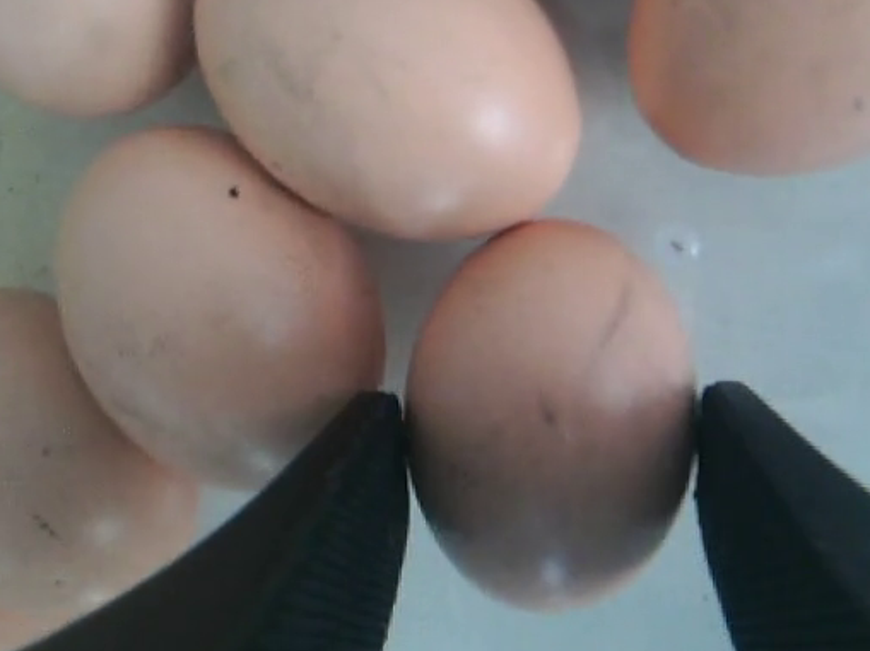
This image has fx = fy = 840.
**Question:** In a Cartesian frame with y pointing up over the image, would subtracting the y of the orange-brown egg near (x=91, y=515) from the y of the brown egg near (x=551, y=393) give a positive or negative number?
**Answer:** positive

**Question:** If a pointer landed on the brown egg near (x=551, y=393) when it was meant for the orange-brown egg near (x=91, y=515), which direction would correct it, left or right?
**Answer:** left

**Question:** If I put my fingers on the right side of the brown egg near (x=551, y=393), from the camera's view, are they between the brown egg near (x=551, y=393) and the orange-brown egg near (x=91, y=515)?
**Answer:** no

